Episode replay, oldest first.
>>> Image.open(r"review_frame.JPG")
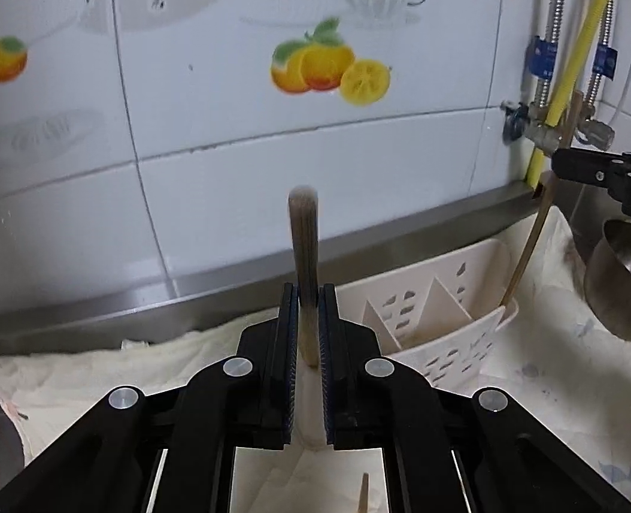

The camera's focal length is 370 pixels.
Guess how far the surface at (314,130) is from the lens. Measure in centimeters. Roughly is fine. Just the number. 27
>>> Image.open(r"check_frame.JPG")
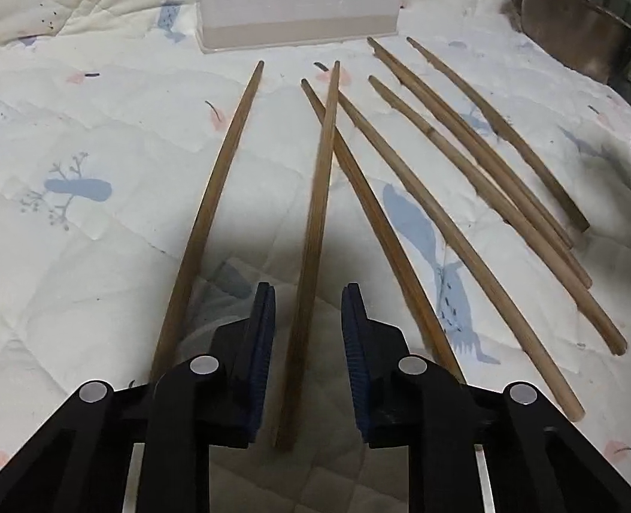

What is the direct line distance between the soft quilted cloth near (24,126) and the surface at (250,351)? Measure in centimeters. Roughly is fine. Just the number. 25
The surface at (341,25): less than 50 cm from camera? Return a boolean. true
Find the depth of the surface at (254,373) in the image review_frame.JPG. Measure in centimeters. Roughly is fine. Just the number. 8
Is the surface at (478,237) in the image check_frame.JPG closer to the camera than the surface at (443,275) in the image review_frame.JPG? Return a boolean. true
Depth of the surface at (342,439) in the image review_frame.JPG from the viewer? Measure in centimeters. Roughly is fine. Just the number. 7
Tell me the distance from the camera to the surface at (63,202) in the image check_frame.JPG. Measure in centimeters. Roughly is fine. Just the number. 16
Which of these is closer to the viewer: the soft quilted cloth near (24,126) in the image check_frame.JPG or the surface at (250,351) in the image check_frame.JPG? surface at (250,351) in the image check_frame.JPG
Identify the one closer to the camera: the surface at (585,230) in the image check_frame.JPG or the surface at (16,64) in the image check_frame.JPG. surface at (585,230) in the image check_frame.JPG
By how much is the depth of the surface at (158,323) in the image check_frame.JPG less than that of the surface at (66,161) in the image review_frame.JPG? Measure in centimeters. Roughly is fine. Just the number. 6
